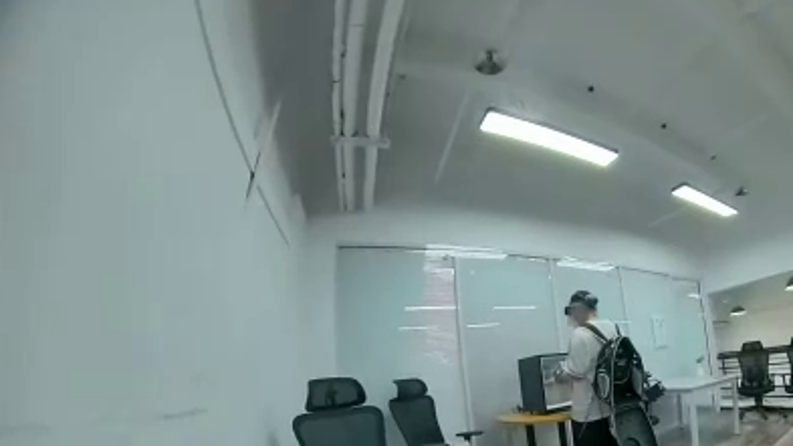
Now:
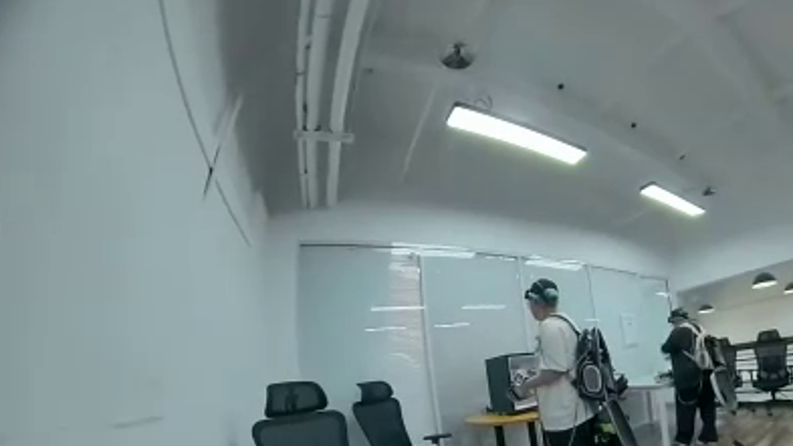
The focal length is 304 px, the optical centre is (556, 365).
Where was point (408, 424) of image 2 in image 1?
[442, 421]
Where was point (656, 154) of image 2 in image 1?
[687, 155]
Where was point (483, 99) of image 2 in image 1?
[515, 104]
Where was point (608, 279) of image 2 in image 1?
[640, 281]
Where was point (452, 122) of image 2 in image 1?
[486, 126]
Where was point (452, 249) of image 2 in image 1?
[486, 250]
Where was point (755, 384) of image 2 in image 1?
[788, 389]
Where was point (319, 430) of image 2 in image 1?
[357, 425]
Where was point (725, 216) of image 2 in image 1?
[757, 218]
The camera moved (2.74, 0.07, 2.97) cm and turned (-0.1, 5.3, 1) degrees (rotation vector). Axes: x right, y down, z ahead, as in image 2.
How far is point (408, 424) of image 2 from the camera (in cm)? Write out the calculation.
In image 1: (442, 421)
Lens distortion: too large to triangulate
Estimated depth ≈ 250.9 cm
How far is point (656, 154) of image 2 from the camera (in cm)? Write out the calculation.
In image 1: (687, 155)
Lens distortion: too large to triangulate
Estimated depth ≈ 329.8 cm
